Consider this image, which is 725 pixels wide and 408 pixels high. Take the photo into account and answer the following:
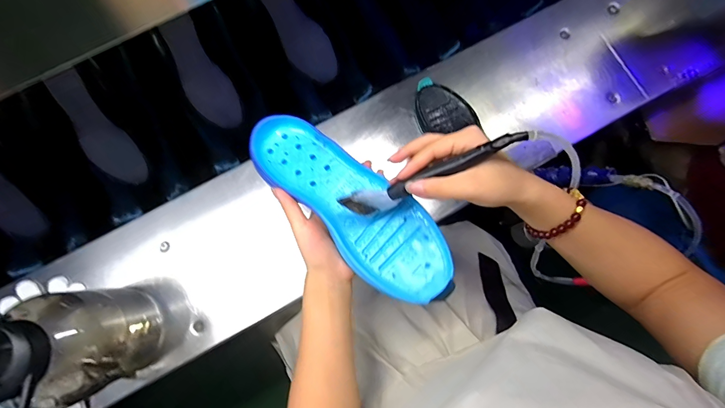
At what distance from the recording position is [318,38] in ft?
2.064

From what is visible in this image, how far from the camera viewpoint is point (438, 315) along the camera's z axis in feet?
1.365

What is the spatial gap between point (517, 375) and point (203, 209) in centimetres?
49.0

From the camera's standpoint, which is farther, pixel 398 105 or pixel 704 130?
pixel 704 130

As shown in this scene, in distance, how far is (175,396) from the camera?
3.043ft

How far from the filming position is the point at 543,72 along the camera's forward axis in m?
0.617

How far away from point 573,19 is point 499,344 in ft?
2.072

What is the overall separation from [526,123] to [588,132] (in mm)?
106

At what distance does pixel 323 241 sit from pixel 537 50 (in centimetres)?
53.0

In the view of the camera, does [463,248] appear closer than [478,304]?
No

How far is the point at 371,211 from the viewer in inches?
14.00

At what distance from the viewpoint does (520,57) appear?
618 mm

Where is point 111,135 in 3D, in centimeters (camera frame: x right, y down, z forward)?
(-42.3, -11.6, 58.9)

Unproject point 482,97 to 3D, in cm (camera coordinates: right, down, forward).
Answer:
(20.5, -18.3, 60.0)

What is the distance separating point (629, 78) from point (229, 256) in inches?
30.02

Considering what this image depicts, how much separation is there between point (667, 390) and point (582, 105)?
53.7cm

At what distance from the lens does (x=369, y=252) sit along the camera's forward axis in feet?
1.202

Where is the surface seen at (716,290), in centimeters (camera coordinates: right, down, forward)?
(30.8, 7.5, 30.4)

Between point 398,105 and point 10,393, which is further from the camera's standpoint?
point 398,105

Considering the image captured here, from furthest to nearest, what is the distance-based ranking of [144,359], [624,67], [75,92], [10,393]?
[624,67] → [75,92] → [144,359] → [10,393]

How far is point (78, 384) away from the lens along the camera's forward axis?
0.408 metres

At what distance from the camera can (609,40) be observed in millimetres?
645

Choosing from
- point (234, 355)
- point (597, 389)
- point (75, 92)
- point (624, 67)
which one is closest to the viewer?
point (597, 389)
